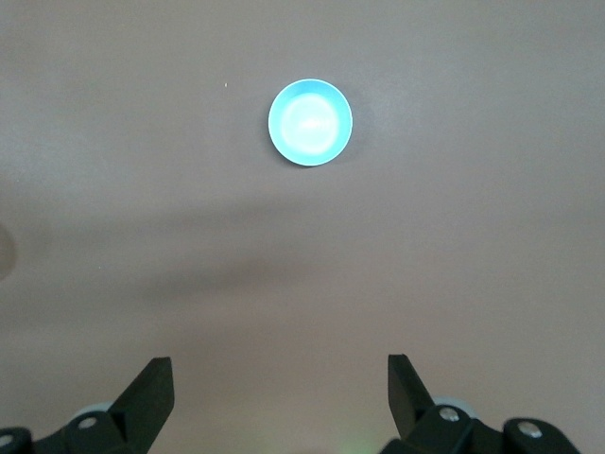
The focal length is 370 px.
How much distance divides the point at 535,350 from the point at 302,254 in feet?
1.46

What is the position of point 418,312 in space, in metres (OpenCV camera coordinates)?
(0.193, 0.143, 0.620)

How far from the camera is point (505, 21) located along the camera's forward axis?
53.5 centimetres

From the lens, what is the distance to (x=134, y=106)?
1.800 feet

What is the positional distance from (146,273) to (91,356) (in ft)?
0.60

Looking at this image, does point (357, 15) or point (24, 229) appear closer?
point (357, 15)

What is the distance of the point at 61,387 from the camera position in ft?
2.08

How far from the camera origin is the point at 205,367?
63.3 cm

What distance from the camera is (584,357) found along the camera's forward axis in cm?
64.3

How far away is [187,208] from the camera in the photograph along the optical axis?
1.901 ft

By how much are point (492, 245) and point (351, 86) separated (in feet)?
1.13

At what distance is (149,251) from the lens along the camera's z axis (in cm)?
59.2

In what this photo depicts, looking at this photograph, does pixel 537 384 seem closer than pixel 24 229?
No

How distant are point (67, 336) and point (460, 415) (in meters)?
0.70

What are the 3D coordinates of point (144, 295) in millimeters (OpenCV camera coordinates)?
(-267, 112, 606)

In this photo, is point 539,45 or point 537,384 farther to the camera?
point 537,384

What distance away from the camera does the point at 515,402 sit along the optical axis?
65.8 centimetres

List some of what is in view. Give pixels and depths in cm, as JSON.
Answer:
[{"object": "blue bowl", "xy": [311, 123], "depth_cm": 55.1}]
